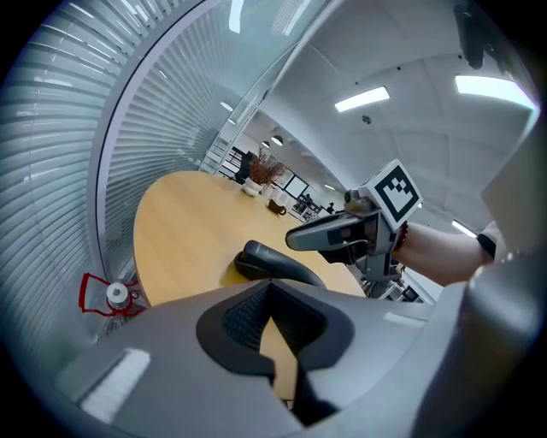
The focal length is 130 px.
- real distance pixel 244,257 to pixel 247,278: 41 millimeters.
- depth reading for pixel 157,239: 153 millimeters.
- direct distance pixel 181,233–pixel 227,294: 180 millimeters.
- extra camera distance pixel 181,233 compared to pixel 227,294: 121 millimeters.
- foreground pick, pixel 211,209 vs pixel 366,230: Pixel 366,230.
